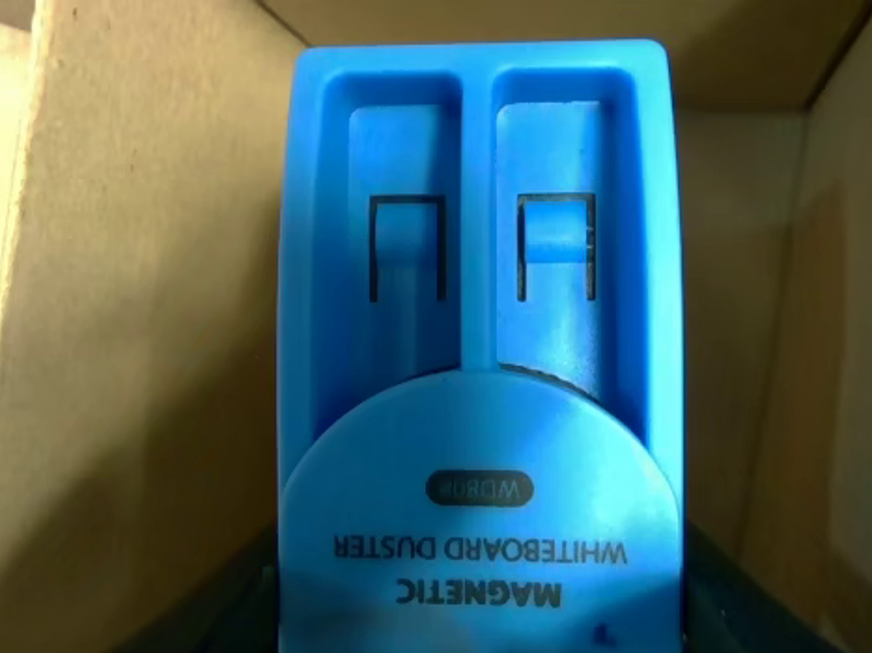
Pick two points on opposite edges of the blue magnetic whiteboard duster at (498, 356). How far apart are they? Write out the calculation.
Real size ≈ 4.9 cm
Opposite edges: (279, 356), (680, 356)
Size in the image = 680 − 279 = 401 px
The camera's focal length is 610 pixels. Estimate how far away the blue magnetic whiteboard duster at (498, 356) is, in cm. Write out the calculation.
Depth = focal length × real size / size in the image = 610 × 4.9 / 401 = 7.5 cm
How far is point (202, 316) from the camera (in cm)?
14.7
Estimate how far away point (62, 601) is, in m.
0.123
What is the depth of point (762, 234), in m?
0.154
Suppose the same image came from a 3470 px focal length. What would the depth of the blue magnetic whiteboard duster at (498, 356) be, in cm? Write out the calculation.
Depth = focal length × real size / size in the image = 3470 × 4.9 / 401 = 42.4 cm
